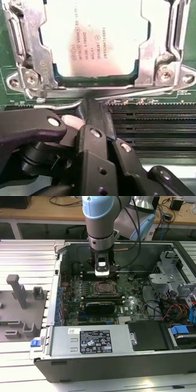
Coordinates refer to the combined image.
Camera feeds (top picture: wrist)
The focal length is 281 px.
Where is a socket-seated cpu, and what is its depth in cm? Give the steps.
Position in the image: (92, 28)
Edges: (46, 33), (146, 25)
Size in the image = √((146 − 46)² + (33 − 25)²) = 100 px
True size ≈ 4.7 cm
Distance = focal length × true size ÷ size in the image = 281 × 4.7 ÷ 100 = 13.2 cm
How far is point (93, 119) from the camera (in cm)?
13.6
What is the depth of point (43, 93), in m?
0.16
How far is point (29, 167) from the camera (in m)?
0.11
